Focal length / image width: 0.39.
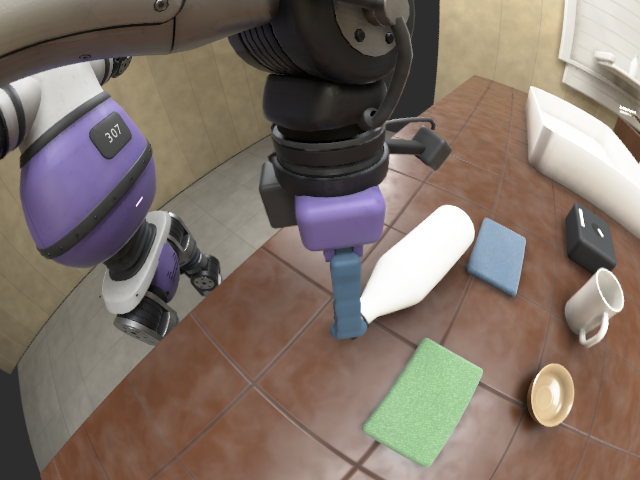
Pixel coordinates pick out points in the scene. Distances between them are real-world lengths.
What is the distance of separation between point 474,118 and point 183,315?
170.8 centimetres

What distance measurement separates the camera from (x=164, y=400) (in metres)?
0.230

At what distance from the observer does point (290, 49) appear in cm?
6.9

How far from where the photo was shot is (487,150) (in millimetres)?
530

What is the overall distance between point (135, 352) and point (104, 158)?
52.89 inches

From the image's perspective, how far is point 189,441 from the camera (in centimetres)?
19.7

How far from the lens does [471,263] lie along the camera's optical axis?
1.016 feet

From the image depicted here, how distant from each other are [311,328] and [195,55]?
238.0 centimetres

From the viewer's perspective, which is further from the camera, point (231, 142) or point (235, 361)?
point (231, 142)

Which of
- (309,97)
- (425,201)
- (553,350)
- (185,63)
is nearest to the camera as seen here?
(309,97)

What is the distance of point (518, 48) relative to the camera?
3.252 feet

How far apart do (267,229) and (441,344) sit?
59.12 inches

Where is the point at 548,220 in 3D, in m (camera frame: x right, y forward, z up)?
(0.468, 0.356, 0.040)

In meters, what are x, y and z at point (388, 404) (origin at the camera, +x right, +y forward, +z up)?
(0.071, 0.211, -0.170)

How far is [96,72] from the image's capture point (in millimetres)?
304

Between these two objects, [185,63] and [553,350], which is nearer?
[553,350]

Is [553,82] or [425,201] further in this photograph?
[553,82]

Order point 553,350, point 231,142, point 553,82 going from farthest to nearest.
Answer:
point 231,142
point 553,82
point 553,350

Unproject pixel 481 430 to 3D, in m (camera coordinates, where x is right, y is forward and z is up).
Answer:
(0.180, 0.177, -0.212)

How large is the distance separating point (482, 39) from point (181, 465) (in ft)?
8.019

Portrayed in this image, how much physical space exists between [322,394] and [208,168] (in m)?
2.497

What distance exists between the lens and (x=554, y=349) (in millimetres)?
210

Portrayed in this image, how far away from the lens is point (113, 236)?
395mm
